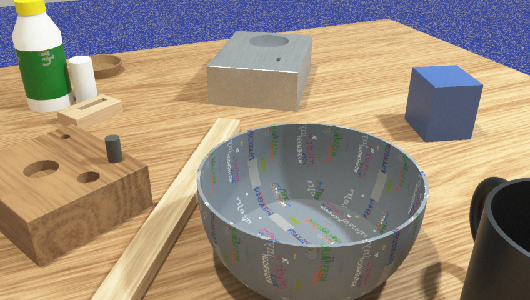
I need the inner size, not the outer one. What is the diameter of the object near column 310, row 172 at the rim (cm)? 15
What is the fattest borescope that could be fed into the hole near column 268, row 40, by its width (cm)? 5
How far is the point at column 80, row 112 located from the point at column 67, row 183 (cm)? 19
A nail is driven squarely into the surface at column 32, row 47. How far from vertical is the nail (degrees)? 90
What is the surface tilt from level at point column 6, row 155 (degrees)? 0
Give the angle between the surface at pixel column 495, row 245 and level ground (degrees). 90
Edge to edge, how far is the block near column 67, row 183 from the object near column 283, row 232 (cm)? 6
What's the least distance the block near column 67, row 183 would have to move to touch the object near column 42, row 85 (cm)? 13
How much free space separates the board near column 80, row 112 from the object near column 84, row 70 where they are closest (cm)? 1
